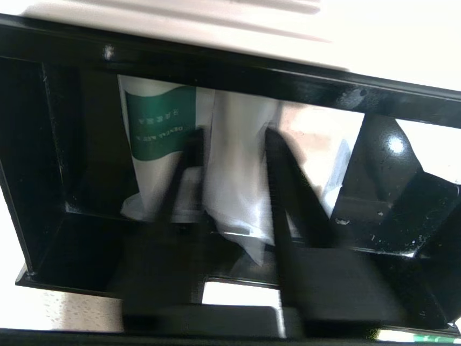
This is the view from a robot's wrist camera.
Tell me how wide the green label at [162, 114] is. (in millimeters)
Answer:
Roughly 23 millimeters.
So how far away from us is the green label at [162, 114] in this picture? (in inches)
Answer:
The depth is 4.7 inches.
